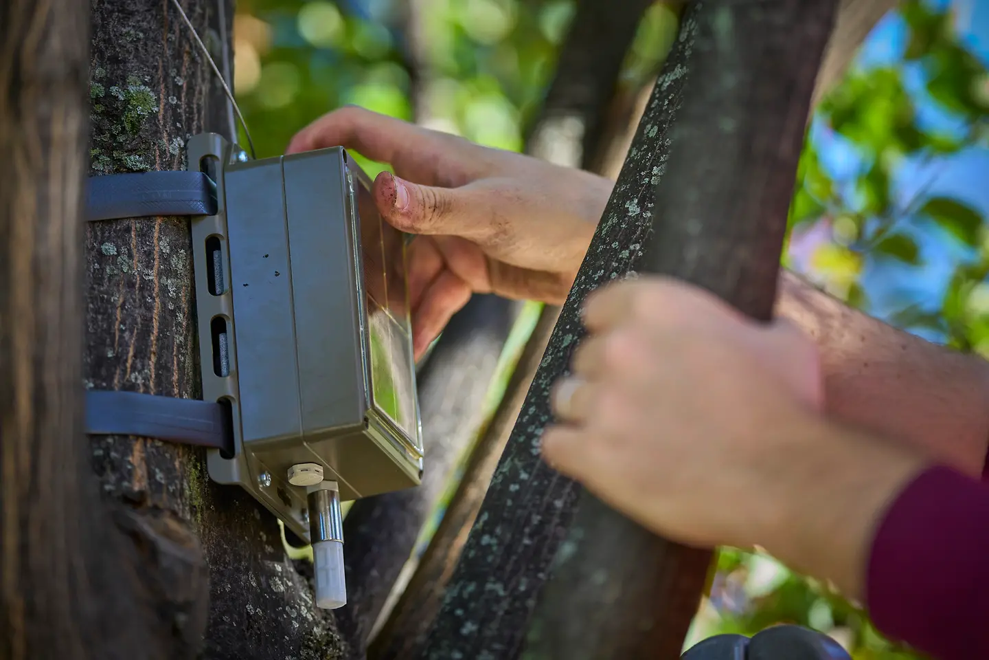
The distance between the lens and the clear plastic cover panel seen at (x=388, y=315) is 699 mm.
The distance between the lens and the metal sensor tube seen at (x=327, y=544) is 662 mm.
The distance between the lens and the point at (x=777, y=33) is 515 mm.
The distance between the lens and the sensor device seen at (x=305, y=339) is 629 mm.
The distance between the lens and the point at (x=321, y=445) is 629 mm.
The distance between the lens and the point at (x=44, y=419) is 481 mm.
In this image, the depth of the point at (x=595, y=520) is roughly 515 mm.
